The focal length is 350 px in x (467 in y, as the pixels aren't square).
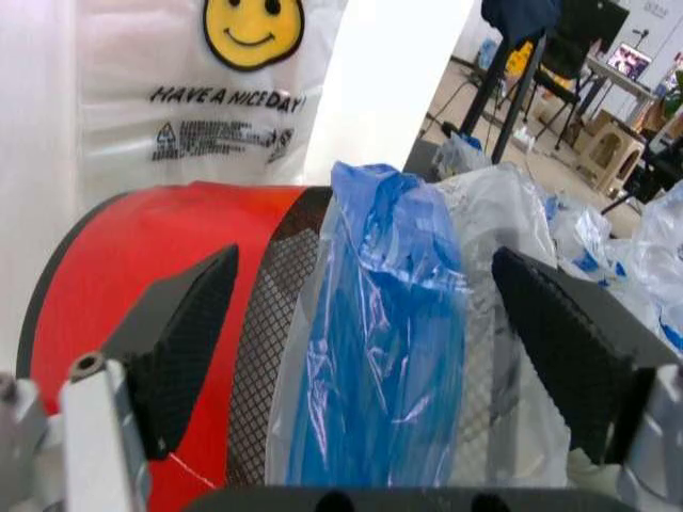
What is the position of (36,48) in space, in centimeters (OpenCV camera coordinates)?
(-23.4, -12.2, 26.2)

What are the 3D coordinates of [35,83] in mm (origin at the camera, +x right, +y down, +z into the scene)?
(-243, -106, 271)

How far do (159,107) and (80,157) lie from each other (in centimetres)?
7.6

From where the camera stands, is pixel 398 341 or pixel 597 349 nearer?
pixel 597 349

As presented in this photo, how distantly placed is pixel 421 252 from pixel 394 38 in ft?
1.67

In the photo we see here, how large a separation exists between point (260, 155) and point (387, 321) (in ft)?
1.26

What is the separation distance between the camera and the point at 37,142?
0.955 ft

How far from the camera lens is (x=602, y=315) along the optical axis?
8.8 centimetres

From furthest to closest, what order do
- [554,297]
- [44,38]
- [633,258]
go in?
[633,258] > [44,38] > [554,297]

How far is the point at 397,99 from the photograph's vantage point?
65.7 centimetres

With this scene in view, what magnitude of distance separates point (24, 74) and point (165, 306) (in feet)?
0.94

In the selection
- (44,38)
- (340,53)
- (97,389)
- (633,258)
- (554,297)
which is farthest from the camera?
(633,258)

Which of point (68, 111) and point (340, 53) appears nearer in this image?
point (68, 111)

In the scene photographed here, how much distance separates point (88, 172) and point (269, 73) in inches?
8.02

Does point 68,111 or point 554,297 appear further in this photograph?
point 68,111

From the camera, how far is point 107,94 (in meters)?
0.29

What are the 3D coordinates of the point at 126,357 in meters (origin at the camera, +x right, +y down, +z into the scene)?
(-0.049, 0.016, 0.078)

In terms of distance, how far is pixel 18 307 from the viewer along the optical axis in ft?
1.15

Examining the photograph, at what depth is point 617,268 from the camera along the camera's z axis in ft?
3.15

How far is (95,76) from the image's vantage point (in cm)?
28.1

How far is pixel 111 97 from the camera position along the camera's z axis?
0.30 m

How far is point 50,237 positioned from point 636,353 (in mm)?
441

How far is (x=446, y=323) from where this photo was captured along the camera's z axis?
119 millimetres
